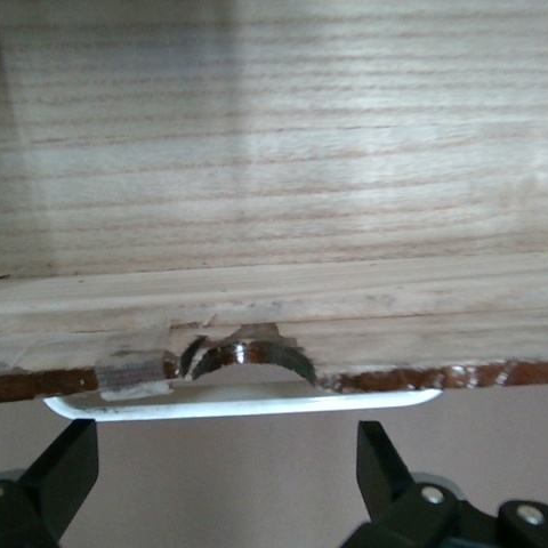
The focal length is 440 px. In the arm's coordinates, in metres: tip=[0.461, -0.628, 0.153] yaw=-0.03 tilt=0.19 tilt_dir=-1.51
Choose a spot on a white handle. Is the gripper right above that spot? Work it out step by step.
White handle: pixel (241, 402)
Spot straight below the gripper: (230, 389)
Gap right in the image ≈ 0.006 m
Gap up in the image ≈ 0.024 m (measured in the arm's xy plane; from this camera angle, the point appears below the landing spot)
Image right, in the arm's axes = (cos(yaw), sin(yaw)) = (cos(-0.03), sin(-0.03)) = (1.000, -0.030)
Image up, in the arm's axes = (-sin(yaw), cos(yaw)) = (0.030, 1.000)
Move = gap right · image right + gap up · image up = 0.006 · (1.000, -0.030) + 0.024 · (0.030, 1.000) = (0.007, 0.024) m
Target = tip + move = (0.461, -0.628) + (0.007, 0.024) = (0.468, -0.604) m
Length of the move = √(0.007² + 0.024²) = 0.025 m
Lined up (within 0.02 m)? 0.025 ≥ 0.02, so no
